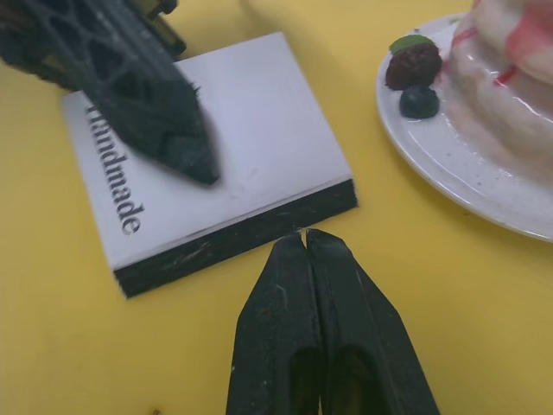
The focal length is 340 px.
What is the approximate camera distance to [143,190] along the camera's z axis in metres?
0.110

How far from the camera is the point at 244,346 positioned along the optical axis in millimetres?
61

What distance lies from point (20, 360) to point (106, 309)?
0.027 m

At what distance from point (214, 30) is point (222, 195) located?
0.118 m

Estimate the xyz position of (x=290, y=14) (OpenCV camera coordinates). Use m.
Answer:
(0.008, -0.107, 0.190)

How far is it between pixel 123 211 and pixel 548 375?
0.134 metres

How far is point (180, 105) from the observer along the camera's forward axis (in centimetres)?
9.8

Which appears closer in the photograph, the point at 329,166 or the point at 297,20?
the point at 329,166

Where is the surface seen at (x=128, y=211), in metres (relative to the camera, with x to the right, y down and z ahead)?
(-0.048, 0.003, 0.108)

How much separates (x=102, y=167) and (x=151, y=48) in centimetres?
4.2

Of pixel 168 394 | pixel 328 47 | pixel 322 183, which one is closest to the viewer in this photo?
pixel 168 394

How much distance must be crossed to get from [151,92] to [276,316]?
71 millimetres

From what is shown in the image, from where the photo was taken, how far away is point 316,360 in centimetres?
6.1

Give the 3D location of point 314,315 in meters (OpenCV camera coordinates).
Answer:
(0.007, 0.021, 0.064)

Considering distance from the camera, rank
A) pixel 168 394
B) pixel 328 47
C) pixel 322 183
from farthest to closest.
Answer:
pixel 328 47 → pixel 322 183 → pixel 168 394

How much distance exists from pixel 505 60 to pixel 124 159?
0.123 meters

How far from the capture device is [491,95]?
105 mm

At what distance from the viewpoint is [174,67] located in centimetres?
10.0

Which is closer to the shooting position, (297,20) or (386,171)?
(386,171)

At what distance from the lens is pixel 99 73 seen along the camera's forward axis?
9.3cm

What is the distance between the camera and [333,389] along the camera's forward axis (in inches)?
2.50

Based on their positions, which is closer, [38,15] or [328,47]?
[38,15]

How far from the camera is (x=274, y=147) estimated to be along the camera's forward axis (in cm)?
11.8
